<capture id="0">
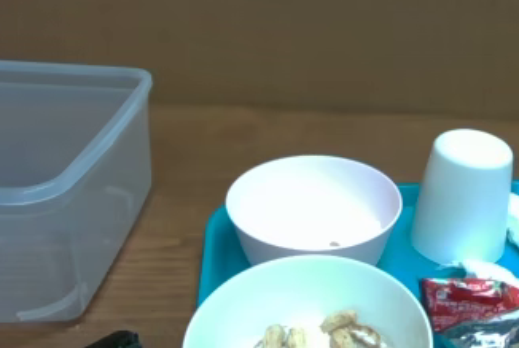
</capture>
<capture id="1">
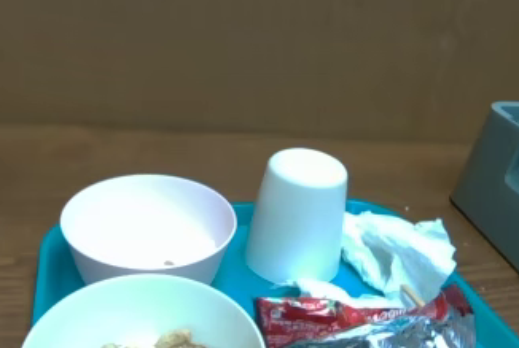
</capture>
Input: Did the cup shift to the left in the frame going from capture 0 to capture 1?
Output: yes
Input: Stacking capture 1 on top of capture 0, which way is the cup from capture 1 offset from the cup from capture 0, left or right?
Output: left
